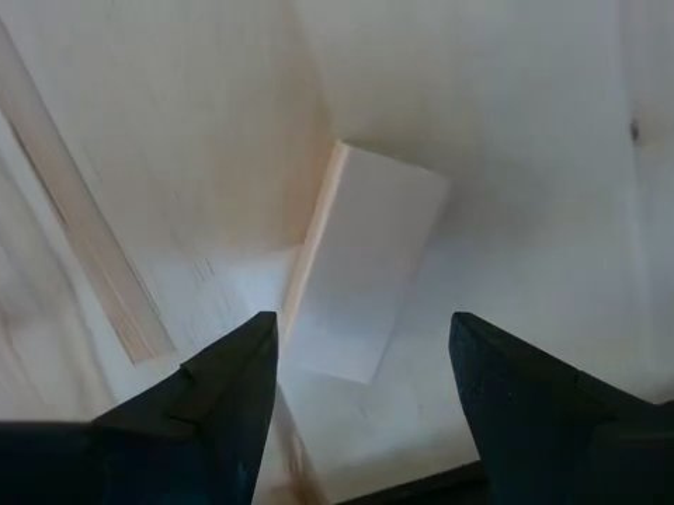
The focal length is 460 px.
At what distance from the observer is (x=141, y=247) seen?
0.15 m

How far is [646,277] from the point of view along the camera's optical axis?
17.5 centimetres

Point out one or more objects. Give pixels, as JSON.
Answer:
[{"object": "plain tan block", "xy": [361, 267]}]

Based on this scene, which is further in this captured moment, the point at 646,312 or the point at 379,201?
the point at 646,312

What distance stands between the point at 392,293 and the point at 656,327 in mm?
118

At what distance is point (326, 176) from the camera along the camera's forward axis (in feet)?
0.48

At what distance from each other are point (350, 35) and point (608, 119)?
91 mm

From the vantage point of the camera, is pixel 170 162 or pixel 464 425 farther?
pixel 464 425

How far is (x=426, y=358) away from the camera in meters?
0.18

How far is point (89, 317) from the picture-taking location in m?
0.16

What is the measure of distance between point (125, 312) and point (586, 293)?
171mm

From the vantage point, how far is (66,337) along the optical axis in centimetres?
15.9

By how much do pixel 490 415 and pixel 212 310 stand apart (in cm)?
10.5

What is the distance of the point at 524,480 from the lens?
7.7 centimetres

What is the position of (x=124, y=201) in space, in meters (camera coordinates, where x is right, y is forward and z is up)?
(-0.069, 0.146, 0.017)

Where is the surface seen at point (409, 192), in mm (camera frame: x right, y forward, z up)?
(21, 136, 18)

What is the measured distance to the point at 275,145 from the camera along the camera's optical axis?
5.73 inches

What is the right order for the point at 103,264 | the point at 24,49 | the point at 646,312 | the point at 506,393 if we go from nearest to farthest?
1. the point at 506,393
2. the point at 24,49
3. the point at 103,264
4. the point at 646,312
